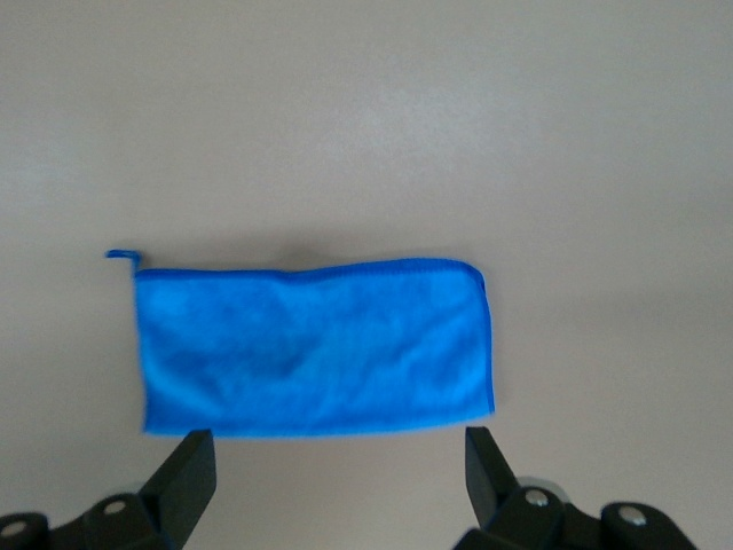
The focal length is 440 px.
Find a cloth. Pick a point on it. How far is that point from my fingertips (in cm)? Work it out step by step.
Where the fingertips would meet: pixel (340, 438), depth ≈ 16.4 cm
Cloth: pixel (375, 346), depth ≈ 36.9 cm
Ahead = object depth - fingertip depth = 36.9 - 16.4 = 20.5 cm
Right of the fingertips ≈ 1.6 cm
Down from the fingertips ≈ -0.2 cm
Total distance = sqrt(ahead^2 + right^2 + down^2) = sqrt(20.5^2 + 1.6^2 + (-0.2)^2) = 20.6 cm
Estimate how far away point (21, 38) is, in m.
0.32
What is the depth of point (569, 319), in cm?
36.9
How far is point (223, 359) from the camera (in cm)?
36.8
